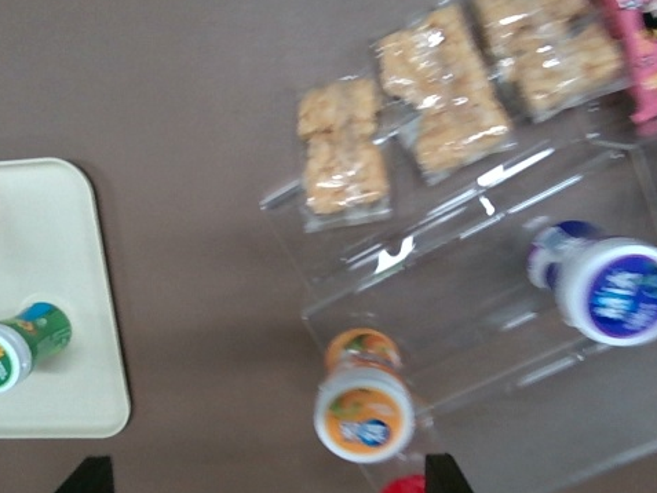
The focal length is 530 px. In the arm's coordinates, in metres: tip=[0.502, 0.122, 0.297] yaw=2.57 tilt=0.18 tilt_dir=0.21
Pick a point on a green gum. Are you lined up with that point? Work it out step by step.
Green gum: pixel (10, 346)
Spot straight below the gripper: (342, 250)
Gap right in the picture: about -0.253 m
Gap up in the picture: about -0.059 m
Picture right, in the arm's axes = (cos(yaw), sin(yaw)) = (cos(2.57), sin(2.57)) = (-0.841, 0.541)
Picture up, in the arm's axes = (-sin(yaw), cos(yaw)) = (-0.541, -0.841)
Move = gap right * picture right + gap up * picture up = -0.253 * (-0.841, 0.541) + (-0.059) * (-0.541, -0.841) = (0.245, -0.087) m
Goal = tip + move = (0.502, 0.122) + (0.245, -0.087) = (0.747, 0.035) m
Length of the move = sqrt(0.245^2 + (-0.087)^2) = 0.260 m
Lined up (within 0.02 m)? 0.260 >= 0.02, so no
